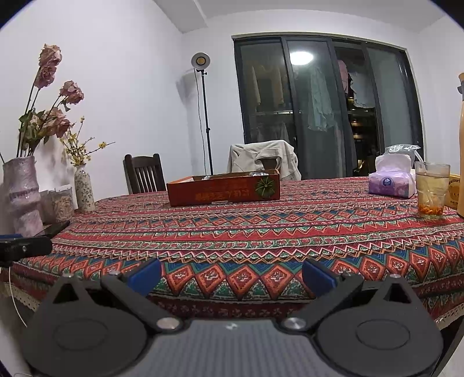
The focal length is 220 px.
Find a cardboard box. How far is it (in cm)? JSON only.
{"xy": [237, 187], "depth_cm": 58.0}
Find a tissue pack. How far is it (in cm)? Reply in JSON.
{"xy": [392, 179], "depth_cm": 46.1}
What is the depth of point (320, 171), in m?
2.297
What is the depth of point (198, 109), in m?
2.127
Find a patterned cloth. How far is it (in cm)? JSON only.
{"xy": [231, 259], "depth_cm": 25.7}
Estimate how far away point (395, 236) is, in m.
0.251
